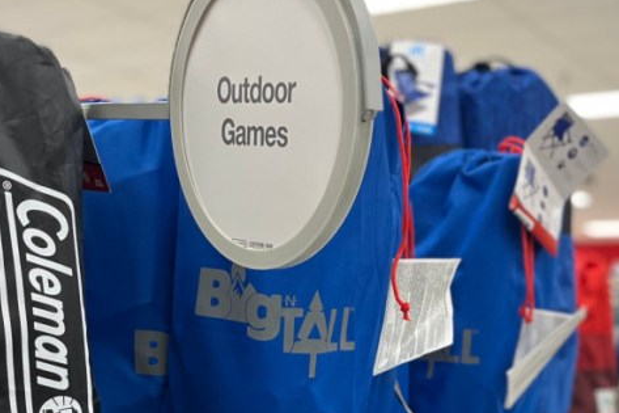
[INFO] width of the price tag near x=554, y=173 (metres): 0.10
[INFO] length of the red drawstring loop near x=405, y=197 (metres): 0.32
[INFO] the price tag near x=554, y=173 length estimate (metres): 0.20
